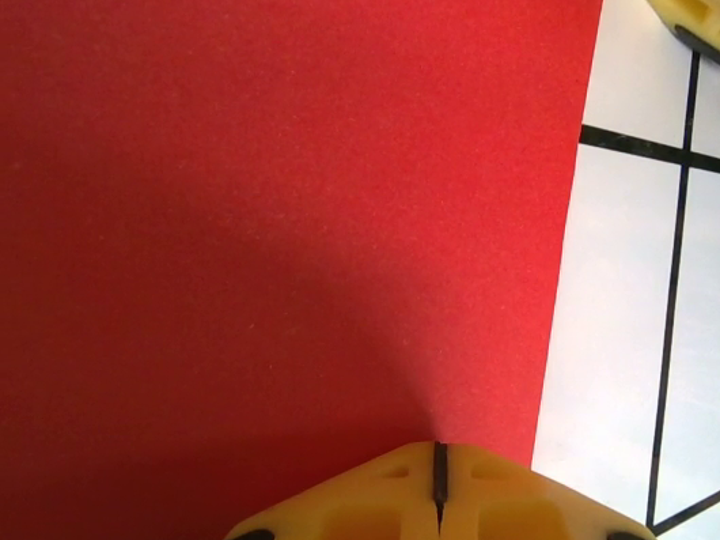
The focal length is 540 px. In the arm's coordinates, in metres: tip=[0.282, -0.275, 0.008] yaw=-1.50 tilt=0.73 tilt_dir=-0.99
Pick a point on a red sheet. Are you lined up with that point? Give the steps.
Red sheet: pixel (288, 162)
Spot straight below the gripper: (430, 465)
Gap right in the picture: about -0.025 m
Gap up in the picture: about 0.052 m
Picture right, in the arm's axes = (cos(yaw), sin(yaw)) = (cos(-1.50), sin(-1.50)) = (0.071, -0.997)
Picture up, in the arm's axes = (-sin(yaw), cos(yaw)) = (0.997, 0.071)
Move = gap right * picture right + gap up * picture up = -0.025 * (0.071, -0.997) + 0.052 * (0.997, 0.071) = (0.050, 0.029) m
New position = tip + move = (0.282, -0.275) + (0.050, 0.029) = (0.332, -0.246) m
Length of the move = sqrt(0.050^2 + 0.029^2) = 0.058 m
Lined up (within 0.02 m)? 0.058 >= 0.02, so no
